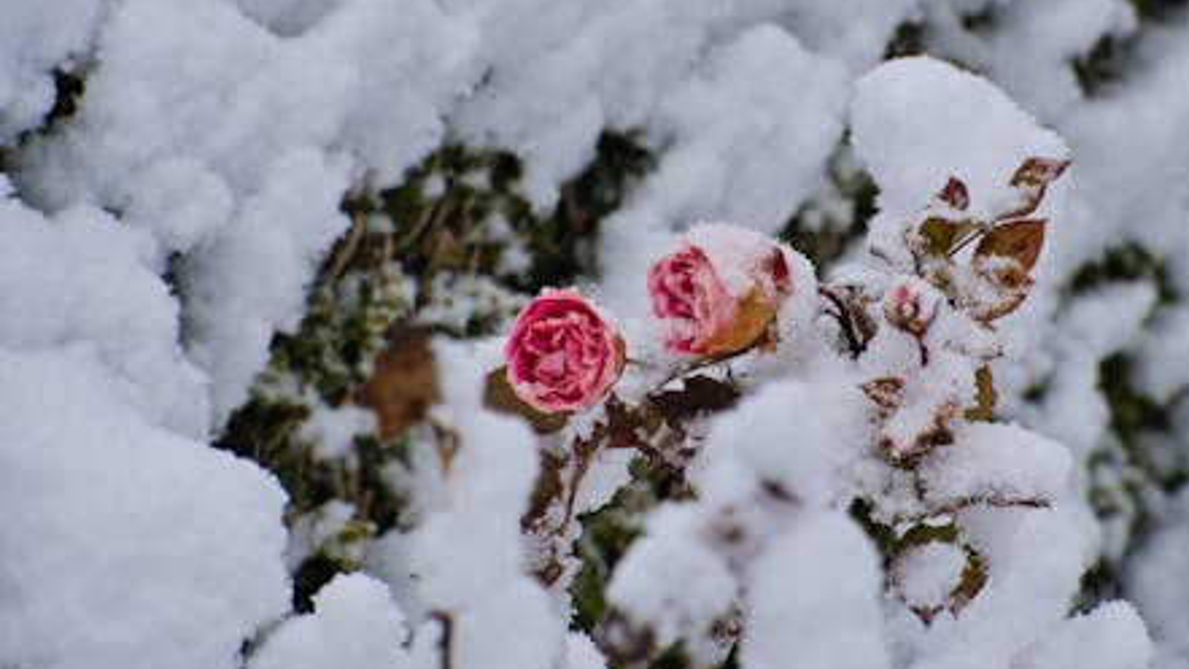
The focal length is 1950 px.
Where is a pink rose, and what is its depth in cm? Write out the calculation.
Location: (718, 289)
Opposite edges: (664, 327), (780, 246)
Apparent size = sqrt((780 - 664)^2 + (327 - 246)^2) = 141 px
Actual size ≈ 6.2 cm
Distance from the camera = focal length * actual size / apparent size = 1950 * 6.2 / 141 = 85.7 cm
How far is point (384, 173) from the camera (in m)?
1.163
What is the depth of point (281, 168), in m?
1.090
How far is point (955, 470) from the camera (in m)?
0.887
